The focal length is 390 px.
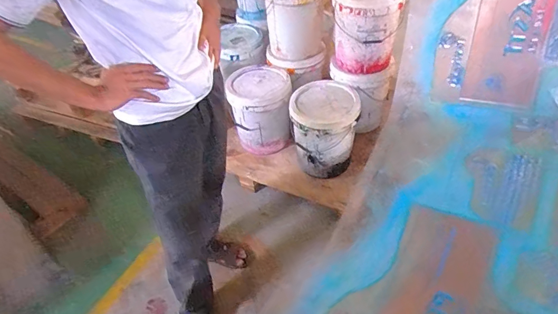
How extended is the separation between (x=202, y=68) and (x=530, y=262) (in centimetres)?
80.4

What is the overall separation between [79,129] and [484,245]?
2.193m

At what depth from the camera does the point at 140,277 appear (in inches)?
64.97

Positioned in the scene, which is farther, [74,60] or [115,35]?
[74,60]

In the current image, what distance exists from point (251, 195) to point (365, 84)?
2.493 feet

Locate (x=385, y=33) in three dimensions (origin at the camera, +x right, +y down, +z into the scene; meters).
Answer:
(0.449, -0.518, 1.653)

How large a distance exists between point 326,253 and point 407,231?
5.99 inches

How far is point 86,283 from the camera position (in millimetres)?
1687

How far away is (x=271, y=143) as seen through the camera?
1884 mm

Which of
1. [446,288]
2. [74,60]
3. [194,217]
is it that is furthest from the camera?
[74,60]

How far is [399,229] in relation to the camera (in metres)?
0.717

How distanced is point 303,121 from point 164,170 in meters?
0.689

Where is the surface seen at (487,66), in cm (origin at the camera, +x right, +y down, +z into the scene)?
(42.7, -18.5, 80.4)

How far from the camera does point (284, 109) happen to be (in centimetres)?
172.3

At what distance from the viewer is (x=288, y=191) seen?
1877 millimetres

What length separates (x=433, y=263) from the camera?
66.1 centimetres

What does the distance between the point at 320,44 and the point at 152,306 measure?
4.545 ft

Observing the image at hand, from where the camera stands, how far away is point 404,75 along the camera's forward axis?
87.1cm

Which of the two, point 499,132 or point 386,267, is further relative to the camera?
point 499,132

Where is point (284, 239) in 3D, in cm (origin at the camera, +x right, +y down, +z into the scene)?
(2.2, 37.3, 176.5)

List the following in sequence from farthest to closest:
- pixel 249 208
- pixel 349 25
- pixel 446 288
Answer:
pixel 249 208
pixel 349 25
pixel 446 288

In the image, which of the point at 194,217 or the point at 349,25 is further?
the point at 349,25

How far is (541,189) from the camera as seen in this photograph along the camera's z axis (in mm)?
687
